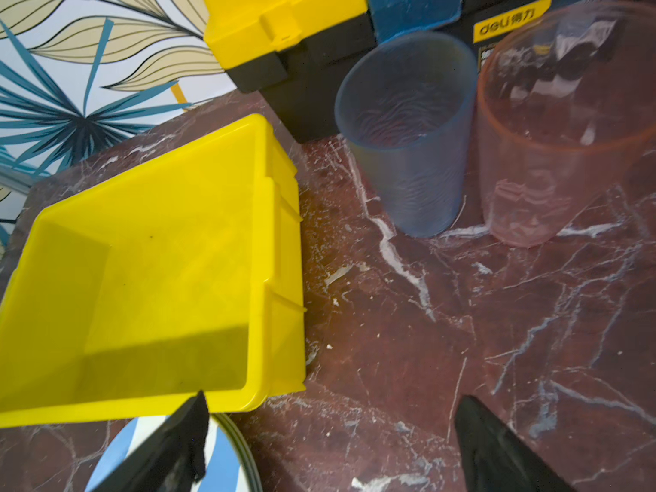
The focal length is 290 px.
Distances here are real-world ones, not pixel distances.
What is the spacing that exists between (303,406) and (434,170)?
0.222 m

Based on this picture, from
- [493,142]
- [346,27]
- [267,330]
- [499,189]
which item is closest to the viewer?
[493,142]

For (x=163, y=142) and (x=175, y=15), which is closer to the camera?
(x=175, y=15)

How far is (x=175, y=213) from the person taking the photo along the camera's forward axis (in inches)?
15.93

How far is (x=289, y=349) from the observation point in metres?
0.247

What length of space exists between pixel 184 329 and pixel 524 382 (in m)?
0.343

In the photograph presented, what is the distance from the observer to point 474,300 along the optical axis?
24.6 centimetres

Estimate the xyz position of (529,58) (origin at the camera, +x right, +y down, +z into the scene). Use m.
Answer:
(0.114, -0.099, 0.163)

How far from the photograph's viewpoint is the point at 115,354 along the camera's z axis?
0.375m

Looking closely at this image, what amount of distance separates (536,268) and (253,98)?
17.36 inches

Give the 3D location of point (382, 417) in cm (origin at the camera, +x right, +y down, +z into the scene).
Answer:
(4.5, 13.4, 24.2)

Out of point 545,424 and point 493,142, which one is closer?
point 493,142

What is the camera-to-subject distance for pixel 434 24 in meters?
0.228

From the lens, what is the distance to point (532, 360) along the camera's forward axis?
21.7 centimetres

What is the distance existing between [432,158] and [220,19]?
8.47 inches

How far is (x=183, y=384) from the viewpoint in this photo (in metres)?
0.320

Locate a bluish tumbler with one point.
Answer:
(406, 139)

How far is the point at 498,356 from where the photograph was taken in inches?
8.88
